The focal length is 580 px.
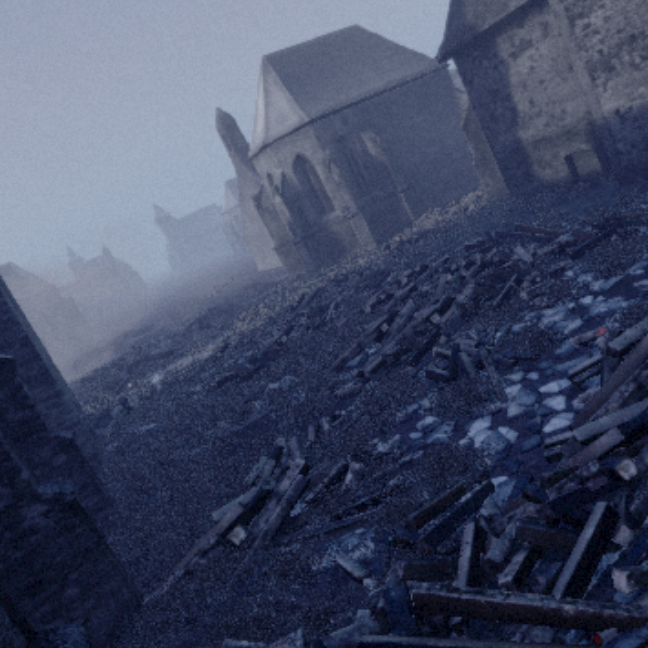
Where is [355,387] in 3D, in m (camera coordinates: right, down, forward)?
(0.74, 1.33, 12.77)

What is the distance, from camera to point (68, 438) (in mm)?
12178

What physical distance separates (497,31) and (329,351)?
1394 centimetres

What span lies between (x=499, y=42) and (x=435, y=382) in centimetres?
1571

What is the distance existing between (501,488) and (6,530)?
6.16 m

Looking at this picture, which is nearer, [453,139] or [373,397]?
[373,397]

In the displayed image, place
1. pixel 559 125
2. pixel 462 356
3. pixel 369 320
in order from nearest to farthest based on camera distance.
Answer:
pixel 462 356 → pixel 369 320 → pixel 559 125

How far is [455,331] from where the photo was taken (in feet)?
42.3

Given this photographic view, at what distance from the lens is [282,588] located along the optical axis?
747 cm

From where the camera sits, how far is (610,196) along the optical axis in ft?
59.6

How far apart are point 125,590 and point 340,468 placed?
10.7ft

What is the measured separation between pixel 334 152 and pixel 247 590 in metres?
26.1

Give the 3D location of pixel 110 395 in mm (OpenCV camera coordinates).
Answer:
(-8823, 2858, 26146)

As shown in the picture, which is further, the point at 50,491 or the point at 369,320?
the point at 369,320

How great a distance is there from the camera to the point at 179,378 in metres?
22.4

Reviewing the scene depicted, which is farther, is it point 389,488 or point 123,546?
point 123,546

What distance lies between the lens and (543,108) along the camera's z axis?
20.6 m

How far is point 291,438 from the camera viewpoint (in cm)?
1113

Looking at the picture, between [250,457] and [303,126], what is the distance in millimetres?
22326

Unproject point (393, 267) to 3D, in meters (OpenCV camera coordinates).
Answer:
(2.84, -2.31, 22.84)

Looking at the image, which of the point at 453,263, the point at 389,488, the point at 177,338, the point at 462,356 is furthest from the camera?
the point at 177,338

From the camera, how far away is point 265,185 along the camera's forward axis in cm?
3353

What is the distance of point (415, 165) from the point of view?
32.6 meters
